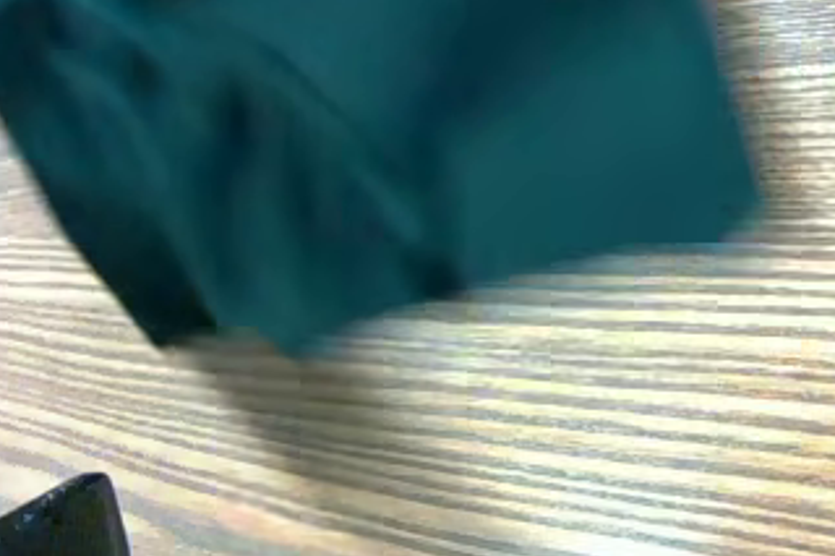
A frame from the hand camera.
Straight-line range from the fingertips to the garment located at (350, 116): 16.6 centimeters.
